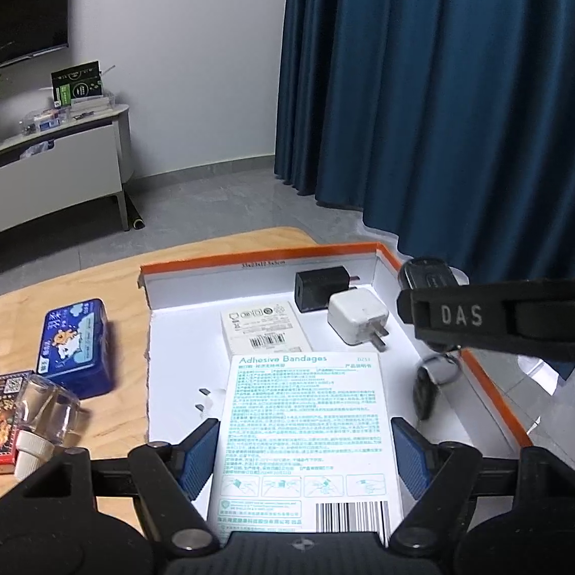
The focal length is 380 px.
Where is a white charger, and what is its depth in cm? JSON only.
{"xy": [356, 314], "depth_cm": 31.5}
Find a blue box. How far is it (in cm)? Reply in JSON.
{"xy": [74, 352], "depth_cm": 25.8}
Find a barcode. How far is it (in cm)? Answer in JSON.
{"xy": [348, 516], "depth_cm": 11.3}
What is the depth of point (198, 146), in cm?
157.3
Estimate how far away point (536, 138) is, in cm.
71.7
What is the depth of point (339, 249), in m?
0.362
